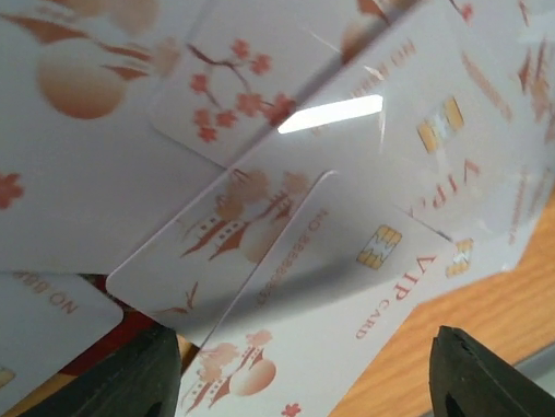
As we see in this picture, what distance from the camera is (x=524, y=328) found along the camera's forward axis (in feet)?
0.524

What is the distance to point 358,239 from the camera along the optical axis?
0.344ft

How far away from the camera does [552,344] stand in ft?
0.577

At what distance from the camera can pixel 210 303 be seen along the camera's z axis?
0.096 meters

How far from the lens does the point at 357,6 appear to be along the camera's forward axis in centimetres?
8.1

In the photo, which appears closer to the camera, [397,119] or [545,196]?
[397,119]

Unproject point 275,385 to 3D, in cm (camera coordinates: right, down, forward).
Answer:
(0.0, 4.8, 11.7)

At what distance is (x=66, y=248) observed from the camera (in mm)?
79

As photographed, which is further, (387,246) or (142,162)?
(387,246)

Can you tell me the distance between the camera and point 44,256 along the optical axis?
0.257 ft

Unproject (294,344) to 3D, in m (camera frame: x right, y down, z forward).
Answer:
(0.005, 0.035, 0.112)

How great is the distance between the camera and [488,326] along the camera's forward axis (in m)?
0.149

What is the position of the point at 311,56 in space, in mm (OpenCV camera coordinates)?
(7, -29, 81)

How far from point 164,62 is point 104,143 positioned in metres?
0.017

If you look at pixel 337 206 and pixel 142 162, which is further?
pixel 337 206

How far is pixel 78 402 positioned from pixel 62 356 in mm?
27

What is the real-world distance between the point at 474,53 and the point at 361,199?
0.043m

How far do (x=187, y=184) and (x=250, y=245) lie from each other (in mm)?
20

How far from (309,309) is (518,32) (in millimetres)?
85

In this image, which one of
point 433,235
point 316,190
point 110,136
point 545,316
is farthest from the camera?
point 545,316

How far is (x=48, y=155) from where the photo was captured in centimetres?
7.2

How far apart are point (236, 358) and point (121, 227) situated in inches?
1.81

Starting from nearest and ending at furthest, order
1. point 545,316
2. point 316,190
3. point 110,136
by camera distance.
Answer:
point 110,136
point 316,190
point 545,316
